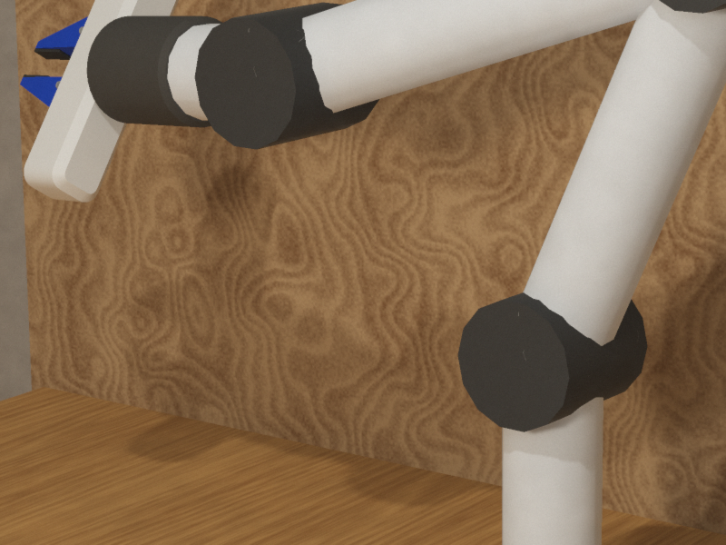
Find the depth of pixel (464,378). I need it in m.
Pixel (464,378) sits about 1.24 m away.
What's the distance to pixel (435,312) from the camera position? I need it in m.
It's about 1.53 m away.
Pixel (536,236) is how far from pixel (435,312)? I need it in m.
It's about 0.09 m.
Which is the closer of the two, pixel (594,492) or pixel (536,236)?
It looks like pixel (594,492) is nearer.
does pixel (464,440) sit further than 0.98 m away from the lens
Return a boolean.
True
